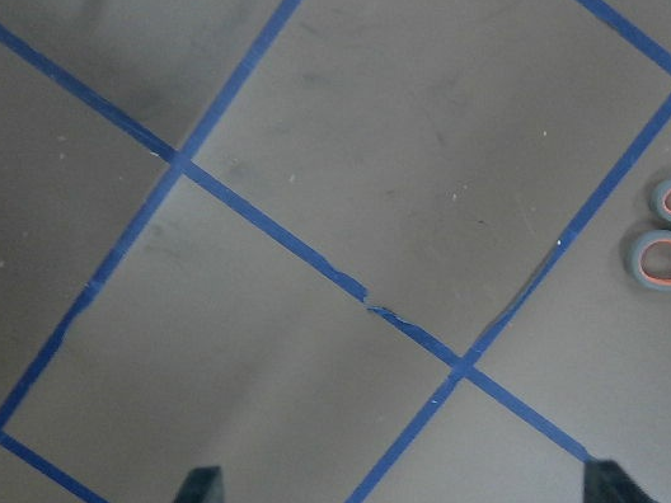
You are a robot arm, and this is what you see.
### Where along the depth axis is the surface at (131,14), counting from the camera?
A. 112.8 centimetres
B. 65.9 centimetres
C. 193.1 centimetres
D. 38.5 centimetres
D. 38.5 centimetres

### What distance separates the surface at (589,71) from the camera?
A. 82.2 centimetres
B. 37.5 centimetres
B. 37.5 centimetres

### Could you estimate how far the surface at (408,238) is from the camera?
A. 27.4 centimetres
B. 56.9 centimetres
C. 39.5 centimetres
C. 39.5 centimetres

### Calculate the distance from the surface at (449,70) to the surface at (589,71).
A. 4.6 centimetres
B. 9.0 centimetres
B. 9.0 centimetres

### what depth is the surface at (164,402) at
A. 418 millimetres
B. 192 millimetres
A. 418 millimetres

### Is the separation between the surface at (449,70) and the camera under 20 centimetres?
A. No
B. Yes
A. No

